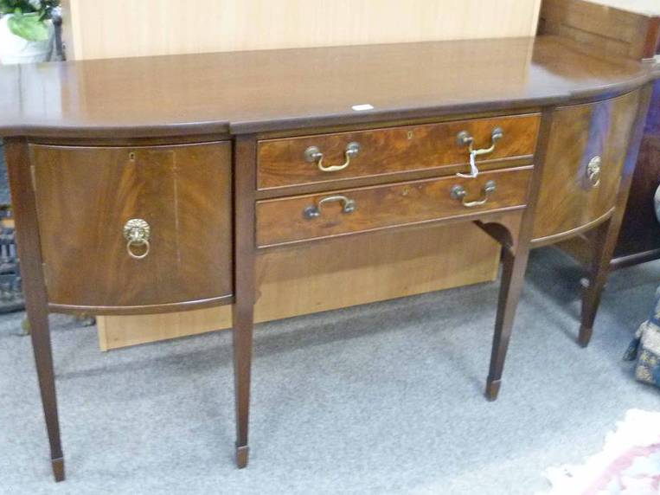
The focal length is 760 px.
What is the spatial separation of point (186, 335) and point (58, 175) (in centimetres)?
84

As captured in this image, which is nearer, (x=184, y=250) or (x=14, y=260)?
(x=184, y=250)

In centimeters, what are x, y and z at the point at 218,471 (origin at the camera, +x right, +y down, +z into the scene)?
(-23, 47, 160)

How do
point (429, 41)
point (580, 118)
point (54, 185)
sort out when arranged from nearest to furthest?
point (54, 185), point (580, 118), point (429, 41)

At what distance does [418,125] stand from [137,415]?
35.8 inches

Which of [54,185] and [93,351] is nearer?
[54,185]

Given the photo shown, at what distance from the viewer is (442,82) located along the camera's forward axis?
153 cm

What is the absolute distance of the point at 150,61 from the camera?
1.58 m

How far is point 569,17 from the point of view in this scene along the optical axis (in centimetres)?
196

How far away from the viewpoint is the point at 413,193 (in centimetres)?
147

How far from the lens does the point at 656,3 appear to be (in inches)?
78.5

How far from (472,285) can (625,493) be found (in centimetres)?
93

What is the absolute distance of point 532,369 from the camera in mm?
1974

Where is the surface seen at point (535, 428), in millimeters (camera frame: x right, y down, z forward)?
(479, 424, 1776)

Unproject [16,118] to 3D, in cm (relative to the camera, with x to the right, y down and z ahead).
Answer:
(-49, -20, 119)

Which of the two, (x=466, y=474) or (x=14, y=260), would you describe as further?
(x=14, y=260)

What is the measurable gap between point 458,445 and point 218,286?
687 mm

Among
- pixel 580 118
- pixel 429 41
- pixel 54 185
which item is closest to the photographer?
pixel 54 185

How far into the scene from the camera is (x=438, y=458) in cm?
167

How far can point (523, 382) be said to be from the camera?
75.8 inches

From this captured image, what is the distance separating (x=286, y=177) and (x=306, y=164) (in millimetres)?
42

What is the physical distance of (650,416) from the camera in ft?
5.93

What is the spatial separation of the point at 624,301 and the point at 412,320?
68 cm
